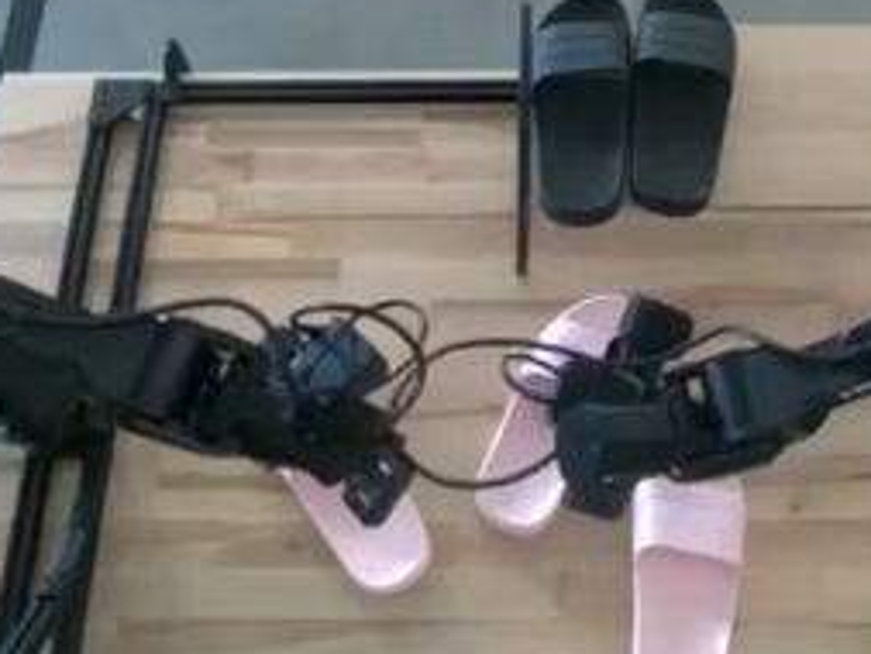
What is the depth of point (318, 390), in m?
0.720
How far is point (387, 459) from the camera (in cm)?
80.6
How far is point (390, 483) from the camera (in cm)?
79.8
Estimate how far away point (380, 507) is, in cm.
80.2
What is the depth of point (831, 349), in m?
0.734
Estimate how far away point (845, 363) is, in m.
0.725
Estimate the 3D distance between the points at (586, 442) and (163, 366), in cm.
29.4
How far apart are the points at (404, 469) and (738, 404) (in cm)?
24.6
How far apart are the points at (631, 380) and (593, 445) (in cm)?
11.4
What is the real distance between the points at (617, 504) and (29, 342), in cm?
47.0
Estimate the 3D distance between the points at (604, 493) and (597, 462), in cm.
14.1
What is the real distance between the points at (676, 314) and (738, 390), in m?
0.168
